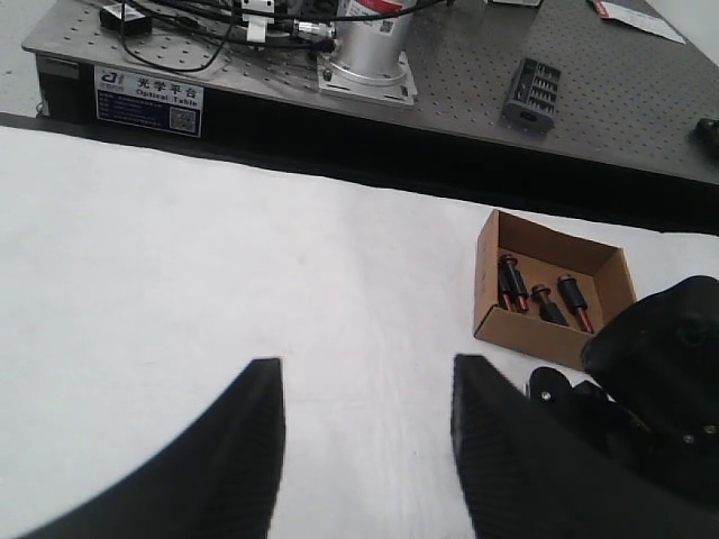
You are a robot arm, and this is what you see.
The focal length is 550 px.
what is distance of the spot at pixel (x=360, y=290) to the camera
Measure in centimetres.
54.0 cm.
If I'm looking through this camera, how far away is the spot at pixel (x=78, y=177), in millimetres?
552 mm.
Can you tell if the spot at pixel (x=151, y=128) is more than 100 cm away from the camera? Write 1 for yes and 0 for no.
0
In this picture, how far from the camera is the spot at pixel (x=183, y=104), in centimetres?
64.9 cm.
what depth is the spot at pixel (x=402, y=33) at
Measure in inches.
26.9 in.
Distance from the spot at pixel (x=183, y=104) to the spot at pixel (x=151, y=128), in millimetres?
54 mm.
